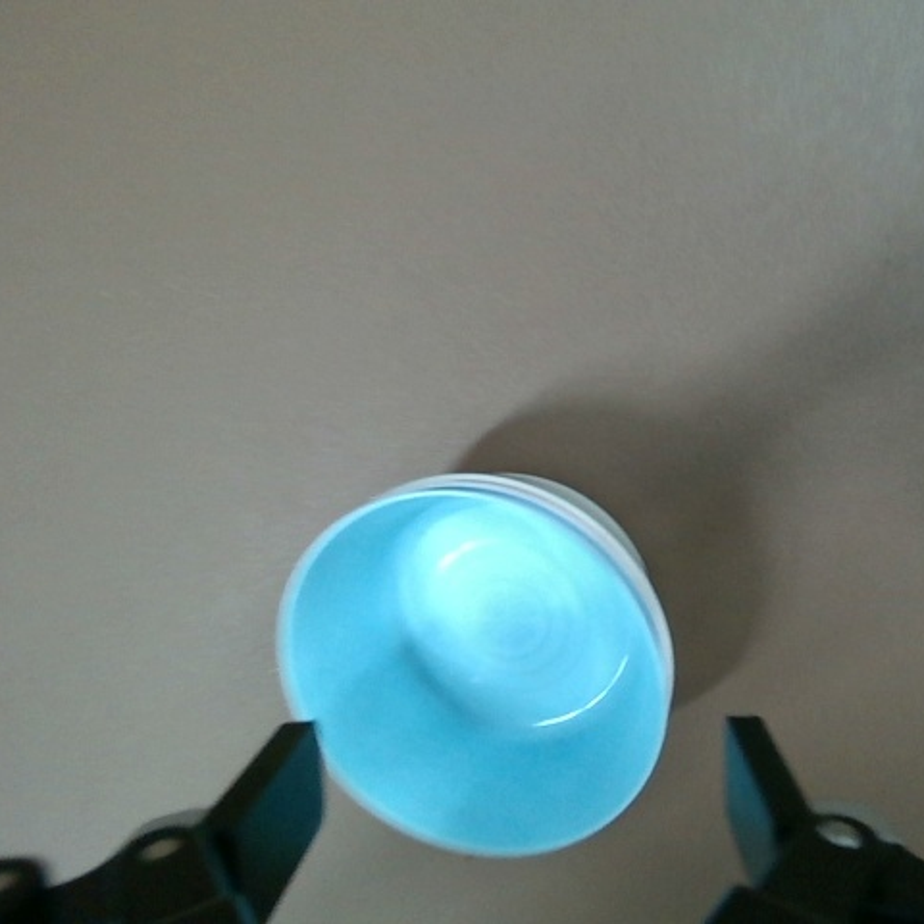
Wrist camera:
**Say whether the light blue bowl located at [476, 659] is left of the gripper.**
yep

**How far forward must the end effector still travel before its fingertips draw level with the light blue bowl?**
3.2 inches

